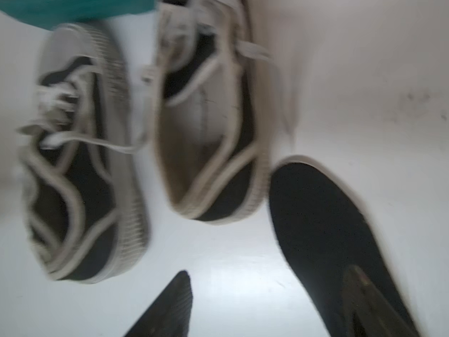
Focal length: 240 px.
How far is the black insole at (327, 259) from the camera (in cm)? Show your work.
True size ≈ 7.7 cm
Opposite edges: (297, 276), (372, 235)
Apparent size = √((372 − 297)² + (276 − 235)²) = 85 px
Distance from the camera = focal length × true size ÷ apparent size = 240 × 7.7 ÷ 85 = 21.7 cm
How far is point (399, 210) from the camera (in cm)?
21.2
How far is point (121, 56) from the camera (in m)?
0.279
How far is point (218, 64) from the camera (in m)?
0.179
